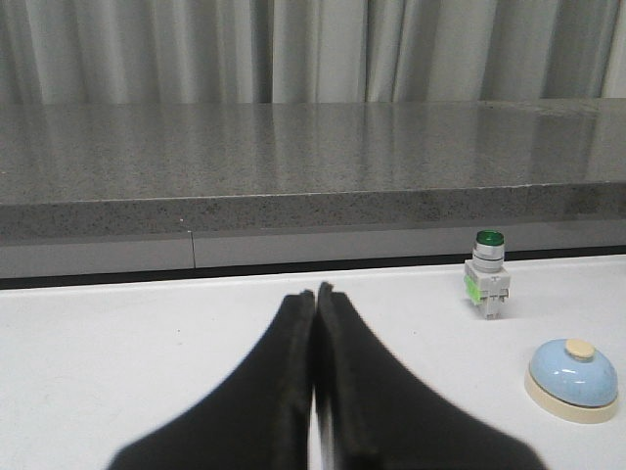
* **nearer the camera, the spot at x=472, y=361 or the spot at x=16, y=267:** The spot at x=472, y=361.
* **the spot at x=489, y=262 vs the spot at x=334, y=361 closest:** The spot at x=334, y=361.
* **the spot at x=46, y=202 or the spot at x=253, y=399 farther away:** The spot at x=46, y=202.
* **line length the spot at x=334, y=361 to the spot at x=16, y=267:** 528 millimeters.
